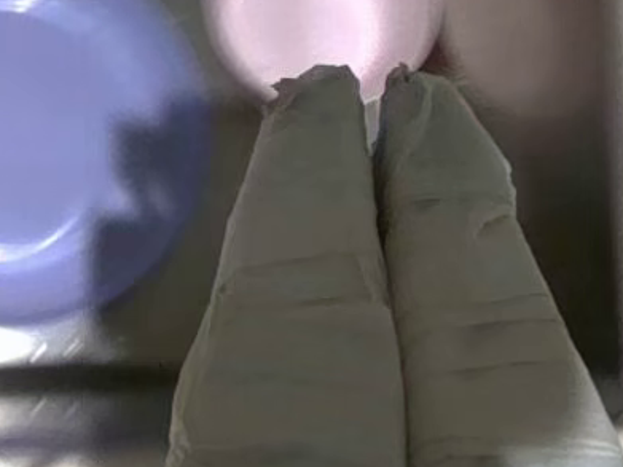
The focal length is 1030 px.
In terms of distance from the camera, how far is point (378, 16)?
0.565 meters

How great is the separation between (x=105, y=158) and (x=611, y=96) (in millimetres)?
265

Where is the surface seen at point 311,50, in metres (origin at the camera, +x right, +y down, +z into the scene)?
(0.000, -0.101, 0.559)

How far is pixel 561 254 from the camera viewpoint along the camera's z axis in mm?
428

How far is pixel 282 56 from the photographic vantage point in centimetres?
55.1

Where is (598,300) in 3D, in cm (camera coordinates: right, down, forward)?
(11.0, 2.5, 40.1)

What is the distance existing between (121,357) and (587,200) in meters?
0.249

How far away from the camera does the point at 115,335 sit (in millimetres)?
528

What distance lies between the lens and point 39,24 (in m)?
0.531

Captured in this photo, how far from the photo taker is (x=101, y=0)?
0.532 m

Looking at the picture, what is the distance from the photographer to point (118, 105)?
0.537 metres

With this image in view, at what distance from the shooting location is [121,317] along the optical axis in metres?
0.530

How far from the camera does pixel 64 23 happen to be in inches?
21.00

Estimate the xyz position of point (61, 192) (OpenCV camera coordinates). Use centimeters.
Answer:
(-13.0, -2.2, 52.9)
